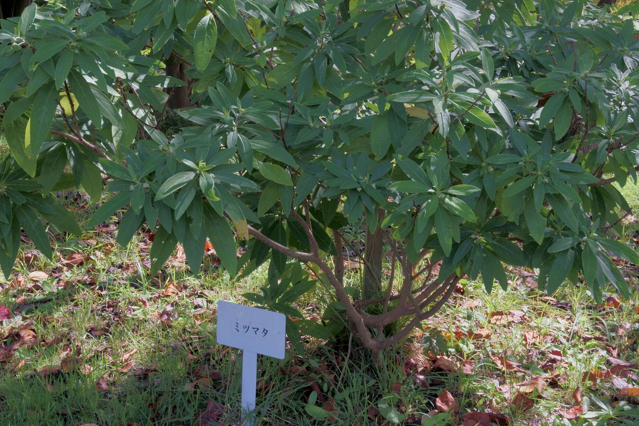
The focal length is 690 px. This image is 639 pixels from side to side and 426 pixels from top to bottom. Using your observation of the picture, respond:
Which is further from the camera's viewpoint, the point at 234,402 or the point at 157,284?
the point at 157,284

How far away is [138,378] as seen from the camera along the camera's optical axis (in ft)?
9.32

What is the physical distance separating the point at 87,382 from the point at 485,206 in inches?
68.0

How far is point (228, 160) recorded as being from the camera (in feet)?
5.61

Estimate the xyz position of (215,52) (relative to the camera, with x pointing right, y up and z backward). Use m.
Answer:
(-0.31, 0.48, -2.05)

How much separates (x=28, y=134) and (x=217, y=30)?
1.95ft

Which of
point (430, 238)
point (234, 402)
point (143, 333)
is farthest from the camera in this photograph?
point (143, 333)

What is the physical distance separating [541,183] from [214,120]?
850 millimetres

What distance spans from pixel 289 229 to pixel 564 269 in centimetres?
92

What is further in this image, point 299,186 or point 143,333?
point 143,333

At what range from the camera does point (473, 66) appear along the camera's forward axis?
194 centimetres

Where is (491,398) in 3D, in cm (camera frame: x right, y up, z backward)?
(68, -73, -272)

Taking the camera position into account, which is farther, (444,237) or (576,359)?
(576,359)

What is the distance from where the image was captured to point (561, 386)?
9.29 ft

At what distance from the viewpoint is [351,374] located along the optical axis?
2764mm

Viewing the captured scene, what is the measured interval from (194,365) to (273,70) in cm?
146

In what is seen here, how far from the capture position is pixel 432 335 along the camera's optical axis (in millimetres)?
3022

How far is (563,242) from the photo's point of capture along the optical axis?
6.33ft

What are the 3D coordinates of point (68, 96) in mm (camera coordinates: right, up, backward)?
(-678, 316, -1861)

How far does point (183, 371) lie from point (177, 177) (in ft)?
4.81

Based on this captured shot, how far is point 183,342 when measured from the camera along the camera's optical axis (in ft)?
10.0

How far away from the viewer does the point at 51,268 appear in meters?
3.74

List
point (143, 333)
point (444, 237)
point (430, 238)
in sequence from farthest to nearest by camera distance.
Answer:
1. point (143, 333)
2. point (430, 238)
3. point (444, 237)
